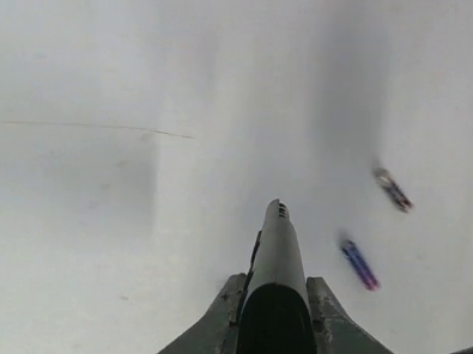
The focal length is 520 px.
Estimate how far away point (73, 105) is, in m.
0.251
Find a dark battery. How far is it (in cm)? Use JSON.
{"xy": [393, 190], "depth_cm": 38.7}
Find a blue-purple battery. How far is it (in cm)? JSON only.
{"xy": [359, 263], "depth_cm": 37.1}
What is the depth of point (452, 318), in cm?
45.7
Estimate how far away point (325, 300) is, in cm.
12.5
